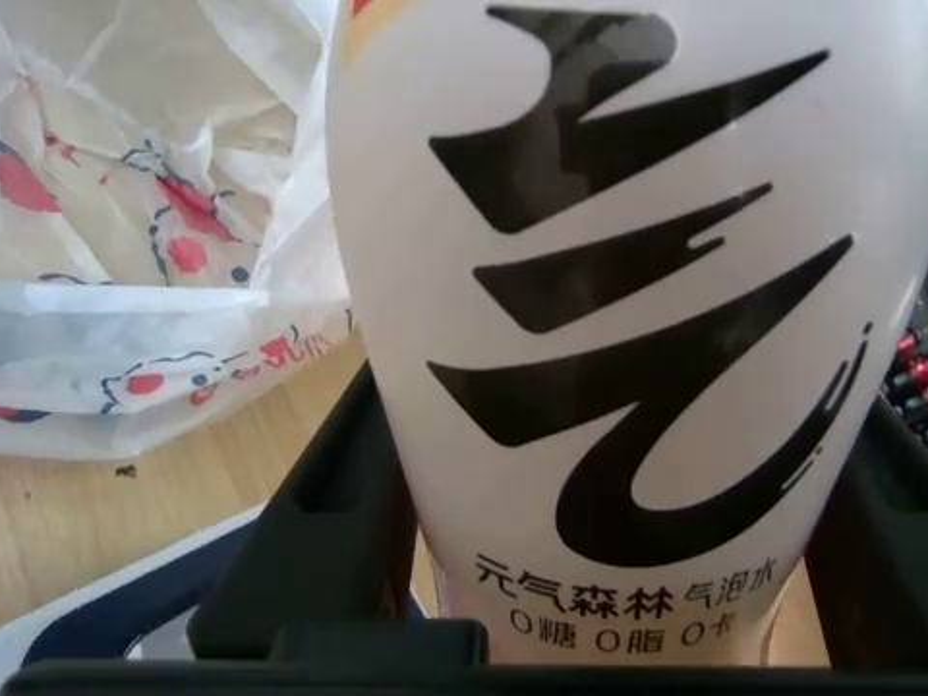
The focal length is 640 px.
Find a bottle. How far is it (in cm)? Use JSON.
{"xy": [619, 225], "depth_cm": 5.6}
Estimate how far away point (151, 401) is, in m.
0.209
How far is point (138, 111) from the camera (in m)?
0.314
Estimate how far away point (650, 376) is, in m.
0.063
